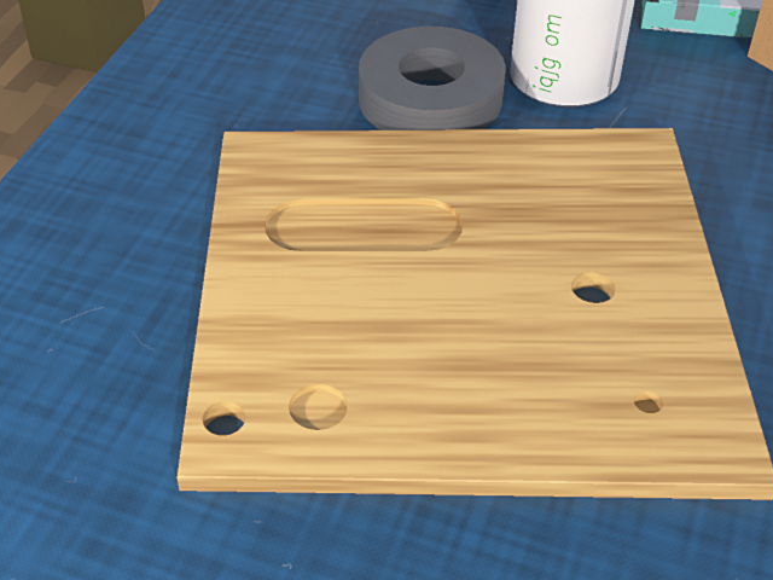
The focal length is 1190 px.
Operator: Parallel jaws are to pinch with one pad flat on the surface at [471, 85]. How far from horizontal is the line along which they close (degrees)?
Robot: 90°.
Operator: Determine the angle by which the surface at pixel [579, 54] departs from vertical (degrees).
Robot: 0°.
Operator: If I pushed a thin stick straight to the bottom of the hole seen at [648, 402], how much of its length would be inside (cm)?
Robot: 0.5 cm.
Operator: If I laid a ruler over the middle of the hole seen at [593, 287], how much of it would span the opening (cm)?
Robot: 1.8 cm.
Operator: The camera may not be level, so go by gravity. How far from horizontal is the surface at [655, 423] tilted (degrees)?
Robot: 0°.
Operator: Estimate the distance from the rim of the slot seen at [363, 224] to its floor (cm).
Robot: 0.3 cm.
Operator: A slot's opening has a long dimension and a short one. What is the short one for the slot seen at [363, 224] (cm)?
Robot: 3.4 cm.
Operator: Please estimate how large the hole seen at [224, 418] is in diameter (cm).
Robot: 1.6 cm.
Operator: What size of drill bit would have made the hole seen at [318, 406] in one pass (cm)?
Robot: 2.2 cm.
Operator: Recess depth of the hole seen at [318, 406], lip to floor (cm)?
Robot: 0.4 cm.
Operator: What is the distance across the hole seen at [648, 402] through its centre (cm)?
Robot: 1.0 cm.
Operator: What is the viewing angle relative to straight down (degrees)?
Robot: 45°.
